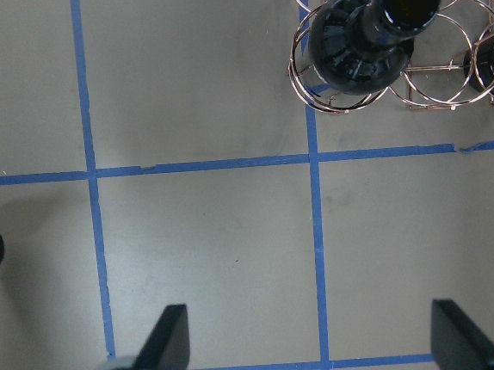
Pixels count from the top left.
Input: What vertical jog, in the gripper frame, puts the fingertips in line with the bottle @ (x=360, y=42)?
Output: 12.1 centimeters up
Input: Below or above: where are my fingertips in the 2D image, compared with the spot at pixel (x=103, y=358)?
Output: above
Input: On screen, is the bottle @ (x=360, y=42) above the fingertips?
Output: yes
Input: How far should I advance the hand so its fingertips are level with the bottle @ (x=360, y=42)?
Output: 7.9 centimeters
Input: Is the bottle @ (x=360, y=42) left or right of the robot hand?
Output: right
